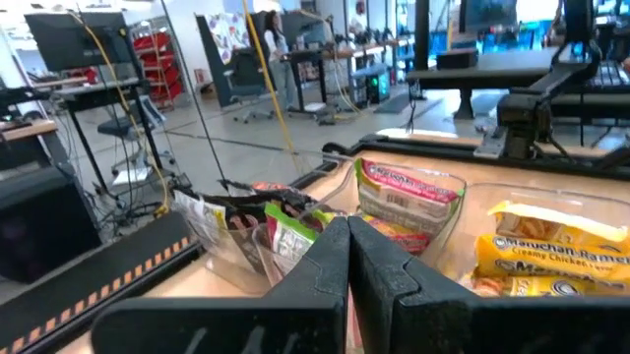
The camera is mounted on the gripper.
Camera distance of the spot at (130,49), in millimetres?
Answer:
In camera coordinates, the spot at (130,49) has a depth of 2600mm.
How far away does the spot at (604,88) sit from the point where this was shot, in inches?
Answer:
The range from the camera to the spot at (604,88) is 34.5in.
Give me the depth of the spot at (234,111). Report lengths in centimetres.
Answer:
The spot at (234,111) lies at roughly 563.5cm from the camera.
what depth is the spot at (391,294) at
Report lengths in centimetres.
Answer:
Seen from the camera, the spot at (391,294) lies at a depth of 6.1cm.
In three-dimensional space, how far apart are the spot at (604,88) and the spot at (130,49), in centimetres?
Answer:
distance from the spot at (604,88) to the spot at (130,49) is roughly 302.1cm
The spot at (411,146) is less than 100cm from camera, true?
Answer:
Yep
